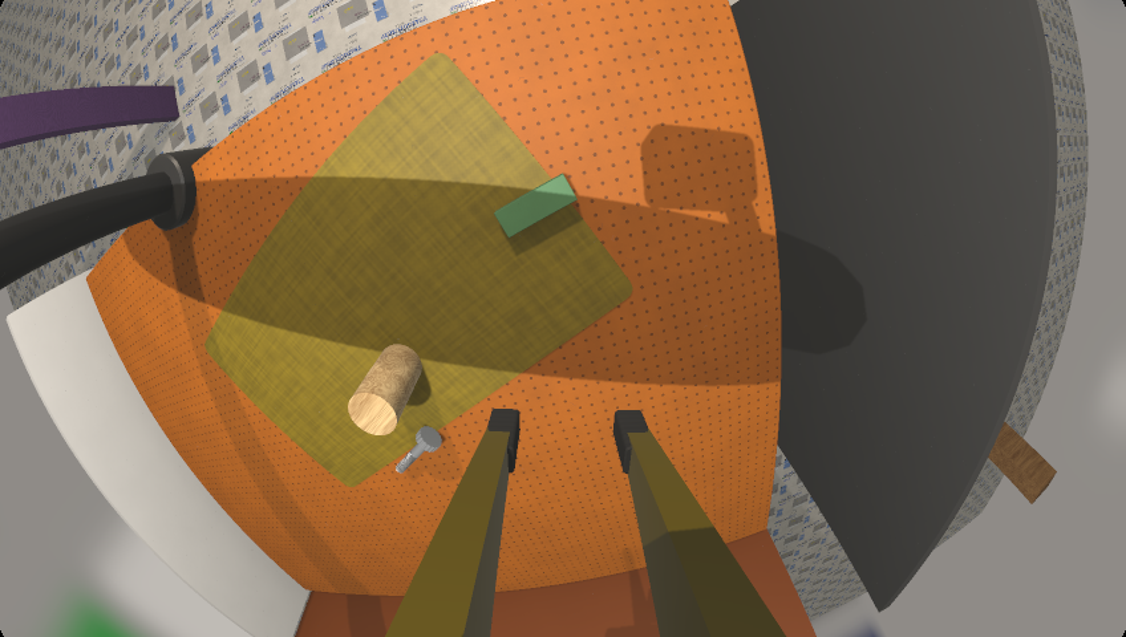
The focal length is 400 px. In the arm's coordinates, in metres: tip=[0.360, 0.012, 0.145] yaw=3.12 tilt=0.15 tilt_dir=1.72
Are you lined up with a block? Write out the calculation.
Block: pixel (535, 205)
Spot straight below the gripper: (552, 242)
Offset right in the picture: about -0.014 m
Offset up in the picture: about 0.036 m
Picture right, in the arm's axes = (cos(yaw), sin(yaw)) = (cos(3.12), sin(3.12)) = (-1.000, 0.022)
Picture up, in the arm's axes = (-sin(yaw), cos(yaw)) = (-0.022, -1.000)
Move = offset right * picture right + offset up * picture up = -0.014 * (-1.000, 0.022) + 0.036 * (-0.022, -1.000) = (0.013, -0.036) m
Target = tip + move = (0.360, 0.012) + (0.013, -0.036) = (0.373, -0.024) m
Length of the move = sqrt(0.013^2 + (-0.036)^2) = 0.038 m
Lined up (within 0.02 m)? 0.038 >= 0.02, so no
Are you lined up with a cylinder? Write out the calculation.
Cylinder: pixel (385, 390)
Spot straight below the gripper: (552, 242)
Offset right in the picture: about -0.142 m
Offset up in the picture: about -0.106 m
Picture right, in the arm's axes = (cos(yaw), sin(yaw)) = (cos(3.12), sin(3.12)) = (-1.000, 0.022)
Picture up, in the arm's axes = (-sin(yaw), cos(yaw)) = (-0.022, -1.000)
Move = offset right * picture right + offset up * picture up = -0.142 * (-1.000, 0.022) + (-0.106) * (-0.022, -1.000) = (0.144, 0.103) m
Target = tip + move = (0.360, 0.012) + (0.144, 0.103) = (0.504, 0.115) m
Length of the move = sqrt(0.144^2 + 0.103^2) = 0.177 m
Lined up (within 0.02 m)? 0.177 >= 0.02, so no
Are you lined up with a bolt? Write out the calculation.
Bolt: pixel (424, 443)
Spot straight below the gripper: (552, 242)
Offset right in the picture: about -0.137 m
Offset up in the picture: about -0.209 m
Picture right, in the arm's axes = (cos(yaw), sin(yaw)) = (cos(3.12), sin(3.12)) = (-1.000, 0.022)
Picture up, in the arm's axes = (-sin(yaw), cos(yaw)) = (-0.022, -1.000)
Move = offset right * picture right + offset up * picture up = -0.137 * (-1.000, 0.022) + (-0.209) * (-0.022, -1.000) = (0.142, 0.206) m
Target = tip + move = (0.360, 0.012) + (0.142, 0.206) = (0.502, 0.218) m
Length of the move = sqrt(0.142^2 + 0.206^2) = 0.250 m
Lined up (within 0.02 m)? 0.250 >= 0.02, so no
